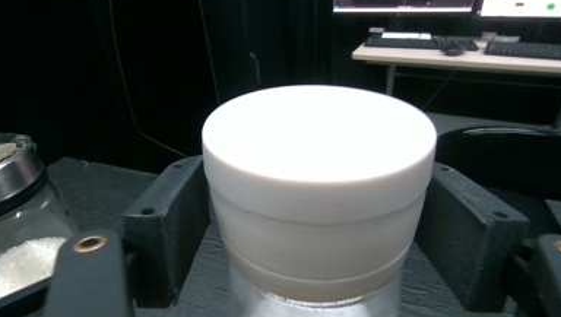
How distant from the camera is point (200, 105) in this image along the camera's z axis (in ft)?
4.308

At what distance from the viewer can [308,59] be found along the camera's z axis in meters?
2.137

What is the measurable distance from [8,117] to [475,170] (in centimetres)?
133.1

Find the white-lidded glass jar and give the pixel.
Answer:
(317, 199)

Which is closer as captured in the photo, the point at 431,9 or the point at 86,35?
the point at 86,35

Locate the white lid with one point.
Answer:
(317,143)

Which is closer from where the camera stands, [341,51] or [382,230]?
[382,230]

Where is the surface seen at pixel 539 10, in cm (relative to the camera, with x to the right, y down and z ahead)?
(115.7, -65.9, 140.7)

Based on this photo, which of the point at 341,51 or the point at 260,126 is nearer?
the point at 260,126

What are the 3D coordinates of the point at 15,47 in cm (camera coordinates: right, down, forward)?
(-84.6, -35.5, 99.7)

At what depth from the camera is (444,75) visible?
69.06 inches

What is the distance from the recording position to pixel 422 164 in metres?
0.068

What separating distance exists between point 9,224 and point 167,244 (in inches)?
5.16

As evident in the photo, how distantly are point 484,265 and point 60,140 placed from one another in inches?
55.22

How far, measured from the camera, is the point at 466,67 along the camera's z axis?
4.168 feet

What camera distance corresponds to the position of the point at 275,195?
0.063 meters

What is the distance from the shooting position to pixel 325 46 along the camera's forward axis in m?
2.032

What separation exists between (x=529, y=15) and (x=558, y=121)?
52.6 cm

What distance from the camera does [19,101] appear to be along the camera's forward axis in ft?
3.382
